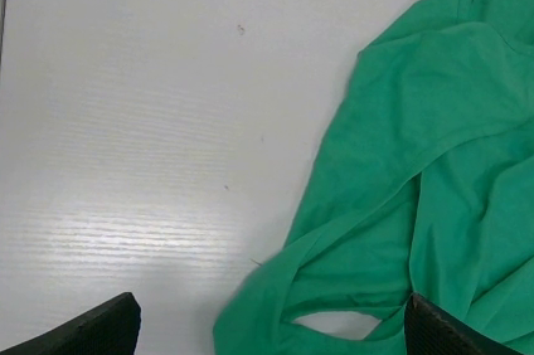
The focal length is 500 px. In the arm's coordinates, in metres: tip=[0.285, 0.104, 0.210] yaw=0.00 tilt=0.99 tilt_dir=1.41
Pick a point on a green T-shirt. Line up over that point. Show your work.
Green T-shirt: at (503, 176)
Going straight down, the gripper lands at: (212, 293)
Gap right in the picture ≈ 0.223 m
Gap up in the picture ≈ 0.092 m
Picture right, in the arm's axes = (cos(yaw), sin(yaw)) = (cos(0.00), sin(0.00)) = (1.000, 0.000)
Picture up, in the arm's axes = (-sin(yaw), cos(yaw)) = (0.000, 1.000)
Move = gap right · picture right + gap up · picture up = 0.223 · (1.000, 0.000) + 0.092 · (0.000, 1.000) = (0.223, 0.092) m
Goal = tip + move = (0.285, 0.104) + (0.223, 0.092) = (0.508, 0.196) m
Distance to move = √(0.223² + 0.092²) = 0.241 m
Lined up already (within 0.02 m)? 0.241 ≥ 0.02, so no
